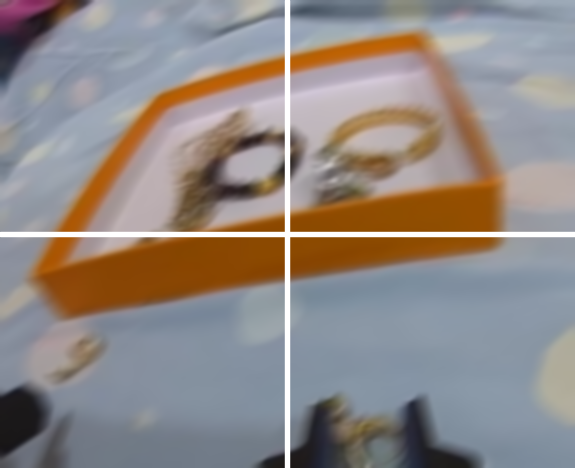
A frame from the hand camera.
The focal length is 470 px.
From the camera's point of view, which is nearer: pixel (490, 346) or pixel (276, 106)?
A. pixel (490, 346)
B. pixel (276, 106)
A.
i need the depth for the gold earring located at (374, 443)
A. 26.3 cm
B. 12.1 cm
B.
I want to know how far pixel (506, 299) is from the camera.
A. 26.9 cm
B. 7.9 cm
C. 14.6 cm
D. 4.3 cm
C.
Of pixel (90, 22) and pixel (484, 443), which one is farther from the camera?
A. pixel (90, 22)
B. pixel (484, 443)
A.
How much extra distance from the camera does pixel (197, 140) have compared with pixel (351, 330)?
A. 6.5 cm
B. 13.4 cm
B.
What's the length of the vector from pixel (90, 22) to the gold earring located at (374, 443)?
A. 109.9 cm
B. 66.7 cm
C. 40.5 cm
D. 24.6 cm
B.
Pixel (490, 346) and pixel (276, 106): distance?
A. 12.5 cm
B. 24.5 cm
B.
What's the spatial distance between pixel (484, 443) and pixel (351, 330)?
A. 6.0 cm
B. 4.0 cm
A.
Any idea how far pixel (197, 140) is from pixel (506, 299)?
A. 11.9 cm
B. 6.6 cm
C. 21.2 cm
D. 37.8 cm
C.
